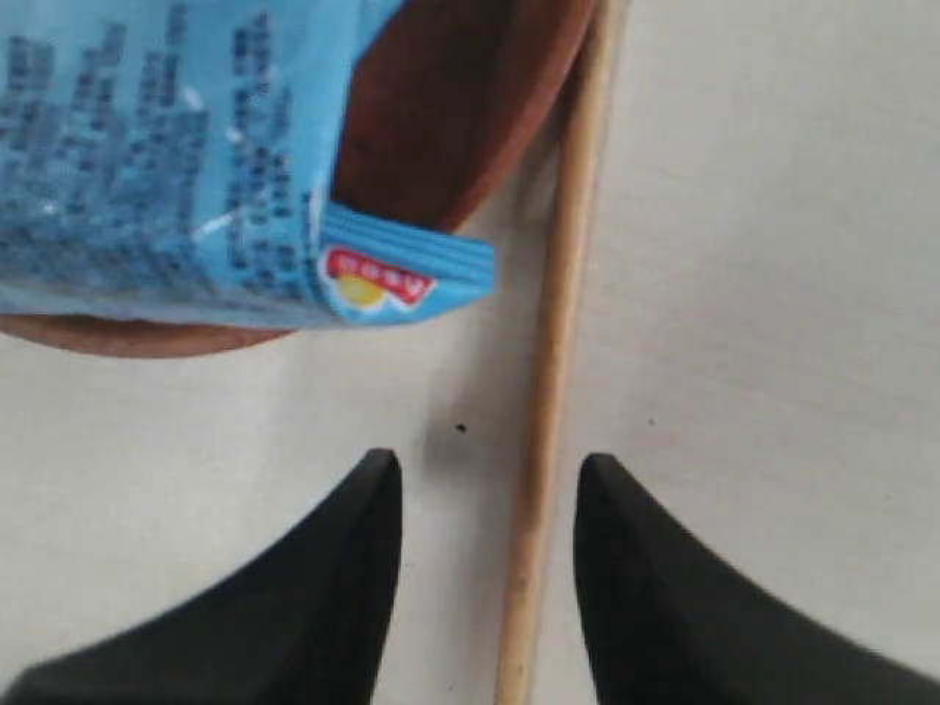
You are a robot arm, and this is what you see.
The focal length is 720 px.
- you need to point at the plate at [454, 134] - up or down in your camera picture?
- up
- Please report the left/right offset of the plate at [454, 134] from the gripper.
- 0.004 m left
- At what distance from the camera does the plate at [454, 134] appear?
- 0.116 m
